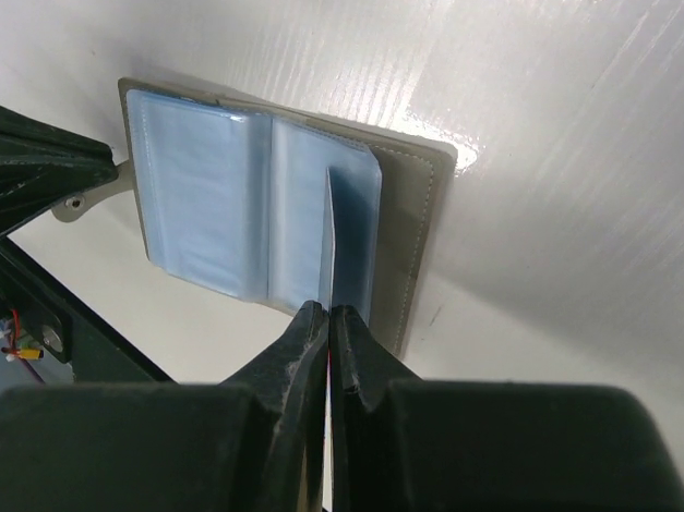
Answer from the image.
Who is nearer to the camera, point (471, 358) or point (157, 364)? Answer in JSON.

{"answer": "point (471, 358)"}

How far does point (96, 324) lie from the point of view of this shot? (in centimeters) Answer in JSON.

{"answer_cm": 35.2}

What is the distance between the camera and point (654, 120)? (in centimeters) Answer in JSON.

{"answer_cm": 11.7}

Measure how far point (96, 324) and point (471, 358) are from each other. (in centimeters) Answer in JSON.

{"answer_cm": 31.3}

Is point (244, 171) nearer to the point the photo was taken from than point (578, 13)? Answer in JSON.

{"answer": false}

